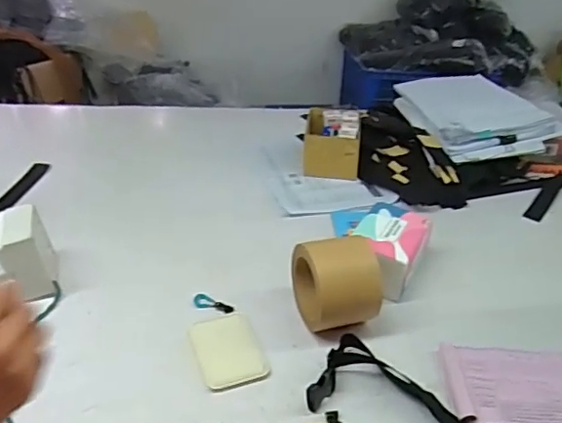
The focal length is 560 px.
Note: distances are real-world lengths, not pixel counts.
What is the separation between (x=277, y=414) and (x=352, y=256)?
18.4 cm

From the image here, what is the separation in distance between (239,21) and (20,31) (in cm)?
79.0

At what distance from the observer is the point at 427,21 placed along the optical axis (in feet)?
6.84

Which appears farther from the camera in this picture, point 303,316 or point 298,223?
point 298,223

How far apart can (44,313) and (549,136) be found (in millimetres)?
864

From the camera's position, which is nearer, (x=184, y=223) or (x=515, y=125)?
(x=184, y=223)

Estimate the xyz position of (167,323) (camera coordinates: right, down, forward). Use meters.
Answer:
(-0.136, 0.134, 0.676)

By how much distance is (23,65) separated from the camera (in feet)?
6.01

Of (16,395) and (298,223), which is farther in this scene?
(298,223)

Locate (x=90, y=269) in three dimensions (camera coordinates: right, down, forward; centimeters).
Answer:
(-25.1, 7.6, 74.8)

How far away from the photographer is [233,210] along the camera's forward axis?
0.89 metres

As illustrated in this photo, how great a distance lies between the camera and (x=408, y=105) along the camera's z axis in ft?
3.63

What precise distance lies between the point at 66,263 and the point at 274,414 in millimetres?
359

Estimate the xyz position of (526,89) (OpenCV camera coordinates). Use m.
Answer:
(0.972, -0.483, 2.143)

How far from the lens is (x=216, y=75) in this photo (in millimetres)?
2147

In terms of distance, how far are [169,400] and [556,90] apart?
2.22 metres

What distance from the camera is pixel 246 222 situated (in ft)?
2.82

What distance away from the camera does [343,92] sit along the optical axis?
7.660 ft

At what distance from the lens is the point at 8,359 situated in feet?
1.25

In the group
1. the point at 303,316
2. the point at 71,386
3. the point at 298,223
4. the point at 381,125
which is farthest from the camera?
the point at 381,125

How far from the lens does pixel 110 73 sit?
204.6 cm

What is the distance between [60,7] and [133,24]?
24.6cm

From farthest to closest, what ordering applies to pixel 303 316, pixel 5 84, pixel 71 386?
pixel 5 84, pixel 303 316, pixel 71 386
